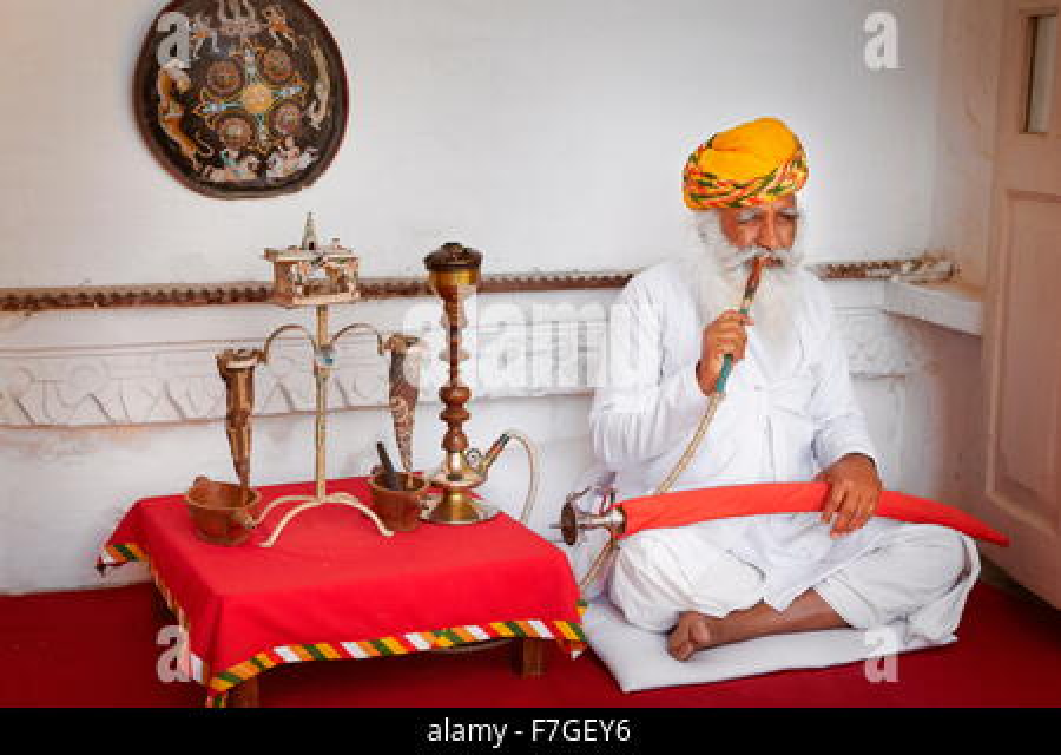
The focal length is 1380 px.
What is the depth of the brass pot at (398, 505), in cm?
327.9
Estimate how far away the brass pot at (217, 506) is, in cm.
318.6
